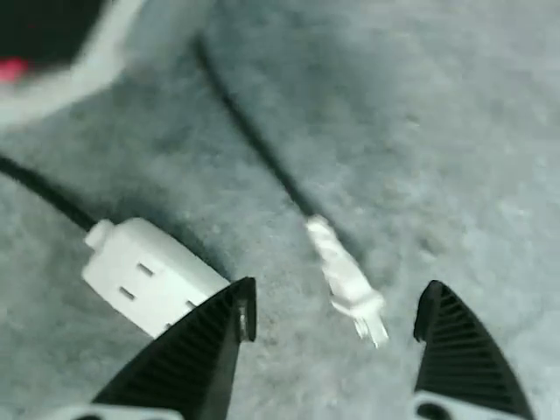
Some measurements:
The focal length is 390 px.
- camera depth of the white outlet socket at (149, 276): 15 centimeters
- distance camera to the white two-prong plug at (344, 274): 16 centimeters
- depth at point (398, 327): 17 centimeters
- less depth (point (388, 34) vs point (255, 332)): point (255, 332)
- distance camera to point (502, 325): 18 centimeters
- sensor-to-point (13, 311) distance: 16 centimeters
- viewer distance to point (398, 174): 16 centimeters
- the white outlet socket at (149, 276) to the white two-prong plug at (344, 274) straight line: 8 centimeters
